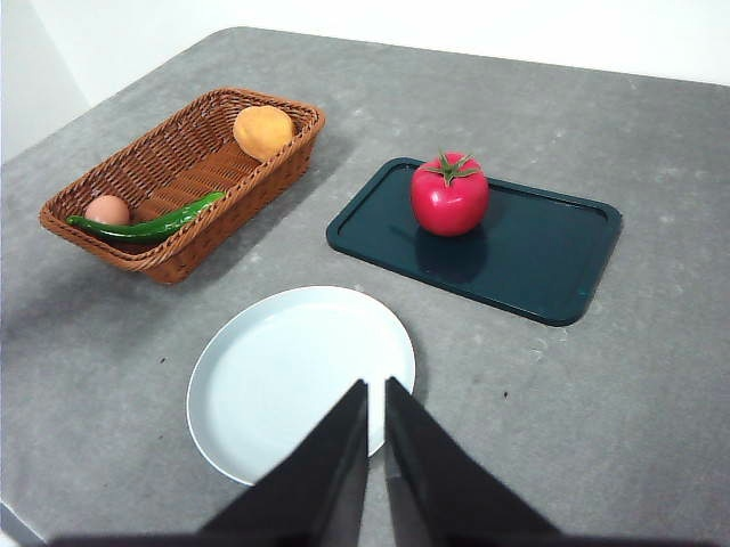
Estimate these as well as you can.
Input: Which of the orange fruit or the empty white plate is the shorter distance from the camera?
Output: The empty white plate.
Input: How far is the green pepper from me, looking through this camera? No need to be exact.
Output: ~528 millimetres.
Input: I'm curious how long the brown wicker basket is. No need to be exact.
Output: ~286 millimetres.
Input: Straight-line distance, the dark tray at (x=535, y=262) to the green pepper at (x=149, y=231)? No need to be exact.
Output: ~384 millimetres.
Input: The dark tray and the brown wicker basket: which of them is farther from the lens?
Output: The brown wicker basket.
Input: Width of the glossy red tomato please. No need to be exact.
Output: ~75 millimetres.
